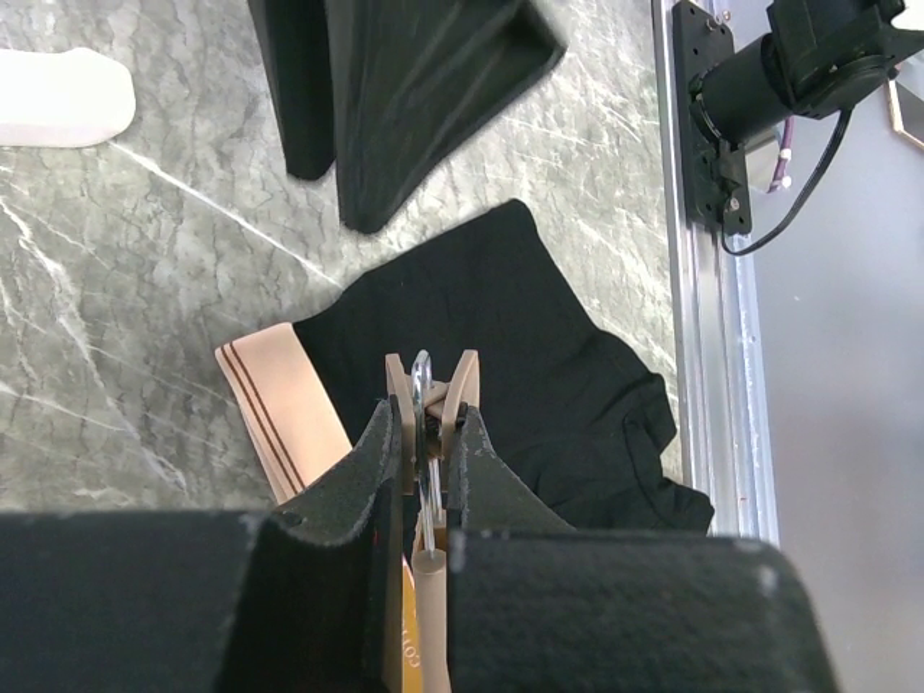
Query: Give the lateral move that would center the gripper on the black fabric at pixel (579, 419).
Result: 2.9in right
Query: depth of the black fabric at pixel (579, 419)
Result: 13.0in
